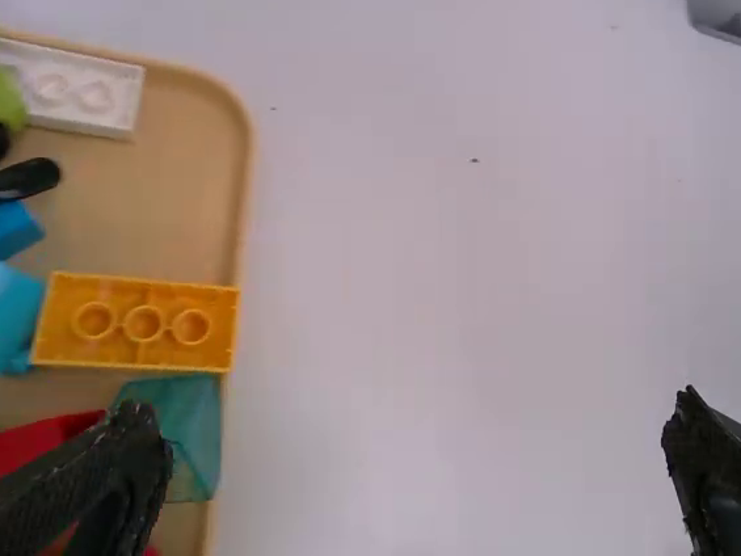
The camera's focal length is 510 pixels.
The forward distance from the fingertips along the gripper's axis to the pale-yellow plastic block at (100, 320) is 3.2 inches.
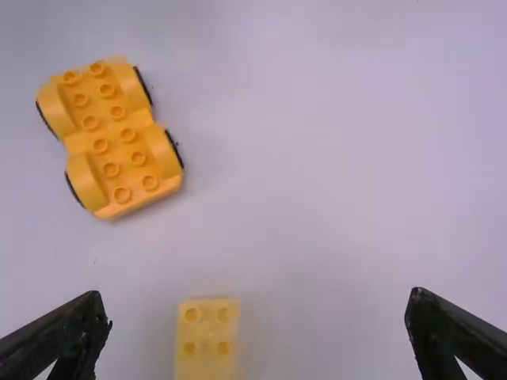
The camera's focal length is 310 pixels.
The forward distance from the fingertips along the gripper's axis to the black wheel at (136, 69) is 5.4 inches.
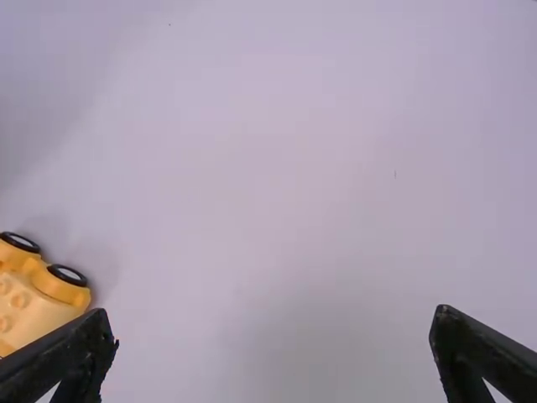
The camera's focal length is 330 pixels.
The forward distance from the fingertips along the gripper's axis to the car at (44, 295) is 3.5 inches.
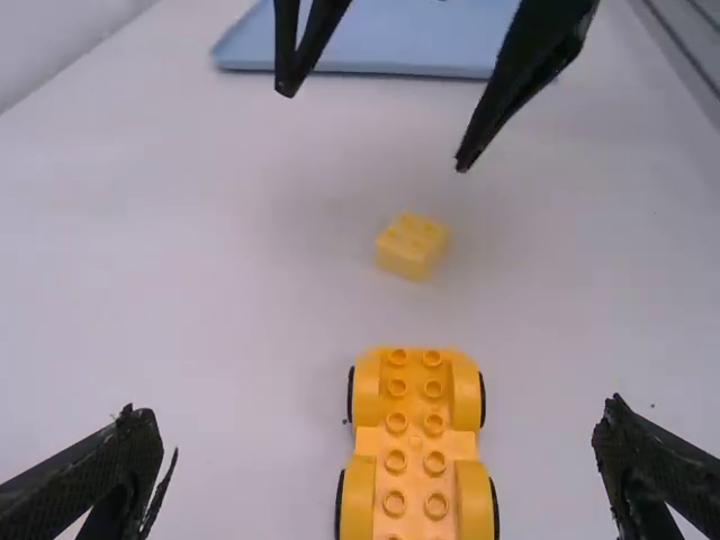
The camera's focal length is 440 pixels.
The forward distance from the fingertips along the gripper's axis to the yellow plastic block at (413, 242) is 6.8 inches.
